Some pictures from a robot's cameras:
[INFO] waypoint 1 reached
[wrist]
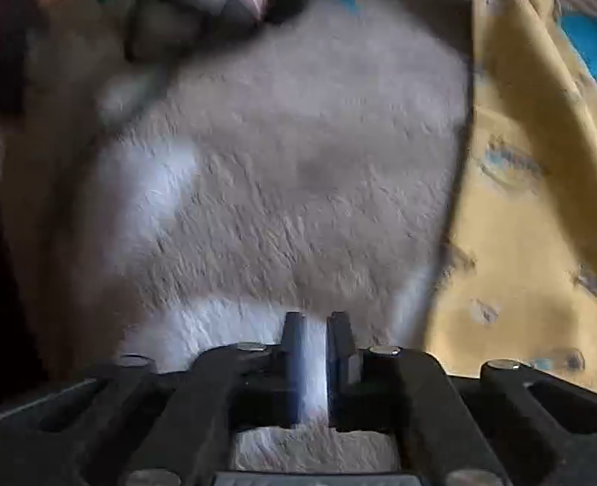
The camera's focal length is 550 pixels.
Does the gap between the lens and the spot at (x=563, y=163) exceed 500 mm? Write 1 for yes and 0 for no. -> 0
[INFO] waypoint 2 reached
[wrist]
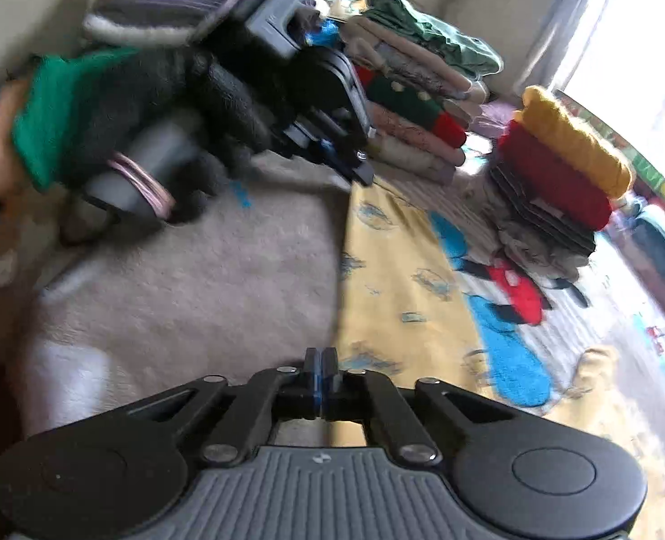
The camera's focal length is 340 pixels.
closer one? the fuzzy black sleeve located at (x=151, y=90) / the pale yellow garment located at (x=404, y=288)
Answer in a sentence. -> The fuzzy black sleeve is closer to the camera.
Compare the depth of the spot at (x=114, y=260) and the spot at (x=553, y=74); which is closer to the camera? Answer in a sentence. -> That would be the spot at (x=114, y=260).
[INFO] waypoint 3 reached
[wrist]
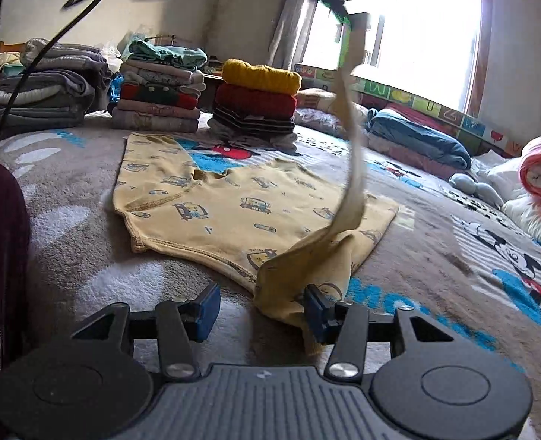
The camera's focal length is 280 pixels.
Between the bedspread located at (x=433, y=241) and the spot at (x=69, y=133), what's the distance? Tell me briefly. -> Best guess: 641 mm.
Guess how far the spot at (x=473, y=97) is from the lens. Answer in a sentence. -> Its depth is about 1278 mm.
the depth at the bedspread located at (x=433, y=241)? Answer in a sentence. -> The depth is 319 mm.
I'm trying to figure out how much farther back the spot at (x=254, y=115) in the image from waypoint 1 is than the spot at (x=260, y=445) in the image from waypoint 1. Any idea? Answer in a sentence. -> It's 81 mm farther away.
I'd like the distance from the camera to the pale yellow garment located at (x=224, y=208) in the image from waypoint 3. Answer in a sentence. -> That's 263 mm.
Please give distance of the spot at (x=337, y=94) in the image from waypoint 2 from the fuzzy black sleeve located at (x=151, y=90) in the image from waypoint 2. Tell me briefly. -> Looks like 108 mm.
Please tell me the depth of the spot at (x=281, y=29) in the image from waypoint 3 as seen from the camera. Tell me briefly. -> About 1584 mm.
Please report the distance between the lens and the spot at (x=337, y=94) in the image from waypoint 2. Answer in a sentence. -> The camera is 186 mm from the spot at (x=337, y=94) in the image from waypoint 2.
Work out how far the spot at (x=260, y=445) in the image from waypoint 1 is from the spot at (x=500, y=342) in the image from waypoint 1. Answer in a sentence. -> That's roughly 83 mm.
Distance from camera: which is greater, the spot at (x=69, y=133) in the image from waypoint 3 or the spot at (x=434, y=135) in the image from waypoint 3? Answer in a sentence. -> The spot at (x=434, y=135) in the image from waypoint 3 is further.
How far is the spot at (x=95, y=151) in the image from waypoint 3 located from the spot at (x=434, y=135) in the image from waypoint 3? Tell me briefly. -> Roughly 1350 mm.
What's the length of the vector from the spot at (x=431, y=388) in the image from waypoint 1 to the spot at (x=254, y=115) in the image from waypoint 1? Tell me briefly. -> Around 176 mm, point to point.
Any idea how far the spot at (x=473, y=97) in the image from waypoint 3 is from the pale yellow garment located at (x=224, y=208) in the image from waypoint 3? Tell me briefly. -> approx 1830 mm
